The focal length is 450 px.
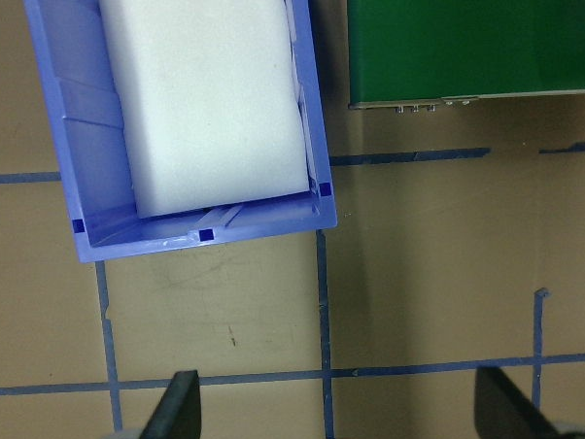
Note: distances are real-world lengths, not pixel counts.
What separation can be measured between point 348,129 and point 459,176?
0.129m

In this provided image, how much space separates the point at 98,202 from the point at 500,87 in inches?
14.13

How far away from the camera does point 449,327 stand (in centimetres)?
50.3

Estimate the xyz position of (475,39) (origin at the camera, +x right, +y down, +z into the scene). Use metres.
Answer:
(0.159, -0.156, 0.386)

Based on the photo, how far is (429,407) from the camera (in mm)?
519

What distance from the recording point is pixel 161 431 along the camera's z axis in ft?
0.359

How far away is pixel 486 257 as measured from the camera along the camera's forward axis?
49.0 centimetres

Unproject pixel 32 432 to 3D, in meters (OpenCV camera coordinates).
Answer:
(-0.305, 0.250, 0.531)

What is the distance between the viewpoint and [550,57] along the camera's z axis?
38.7 centimetres

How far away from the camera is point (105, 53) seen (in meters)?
0.419

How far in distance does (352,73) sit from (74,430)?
505 millimetres

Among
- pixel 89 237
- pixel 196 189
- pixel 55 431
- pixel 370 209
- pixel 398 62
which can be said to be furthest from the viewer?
pixel 55 431

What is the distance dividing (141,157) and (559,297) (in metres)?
0.471

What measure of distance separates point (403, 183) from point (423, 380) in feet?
0.750

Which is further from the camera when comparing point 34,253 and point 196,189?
point 34,253

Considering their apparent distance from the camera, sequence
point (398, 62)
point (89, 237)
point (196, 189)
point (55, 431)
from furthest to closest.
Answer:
point (55, 431)
point (196, 189)
point (398, 62)
point (89, 237)

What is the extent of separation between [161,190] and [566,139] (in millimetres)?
421

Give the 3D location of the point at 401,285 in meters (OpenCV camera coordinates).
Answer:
(0.121, 0.073, 0.496)

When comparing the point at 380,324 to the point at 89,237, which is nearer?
the point at 89,237

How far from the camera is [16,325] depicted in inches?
20.08

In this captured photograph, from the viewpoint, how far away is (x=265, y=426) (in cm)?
52.6

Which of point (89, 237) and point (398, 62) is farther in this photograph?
point (398, 62)

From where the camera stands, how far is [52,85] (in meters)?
0.336
